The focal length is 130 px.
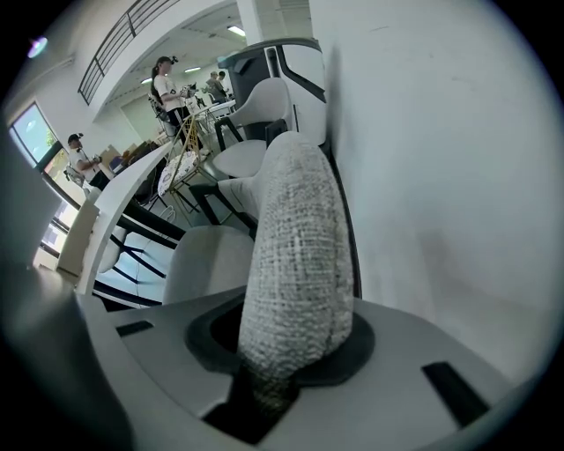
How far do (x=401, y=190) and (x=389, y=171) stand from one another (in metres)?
0.101

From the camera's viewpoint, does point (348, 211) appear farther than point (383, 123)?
Yes

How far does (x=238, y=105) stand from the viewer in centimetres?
79.7

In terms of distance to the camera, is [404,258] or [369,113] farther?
[369,113]

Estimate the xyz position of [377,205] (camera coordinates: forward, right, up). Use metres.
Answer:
(0.505, 0.412, 0.071)

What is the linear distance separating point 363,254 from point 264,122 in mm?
1077

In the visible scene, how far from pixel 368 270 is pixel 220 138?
1.200m

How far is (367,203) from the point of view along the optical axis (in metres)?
0.593

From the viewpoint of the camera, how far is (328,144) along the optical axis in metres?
1.116

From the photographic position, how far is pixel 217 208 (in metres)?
1.154

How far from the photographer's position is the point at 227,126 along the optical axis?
0.764 meters

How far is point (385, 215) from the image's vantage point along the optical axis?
44.7 centimetres

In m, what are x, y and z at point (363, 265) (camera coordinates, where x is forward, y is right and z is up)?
(0.624, 0.428, -0.233)

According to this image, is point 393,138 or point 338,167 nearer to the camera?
point 393,138

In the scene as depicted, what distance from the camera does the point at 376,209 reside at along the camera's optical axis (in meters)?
0.511

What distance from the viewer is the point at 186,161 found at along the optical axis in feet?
2.564

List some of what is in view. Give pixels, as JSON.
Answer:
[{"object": "coarse-woven backrest", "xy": [295, 247]}]

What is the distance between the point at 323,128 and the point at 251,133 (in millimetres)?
602
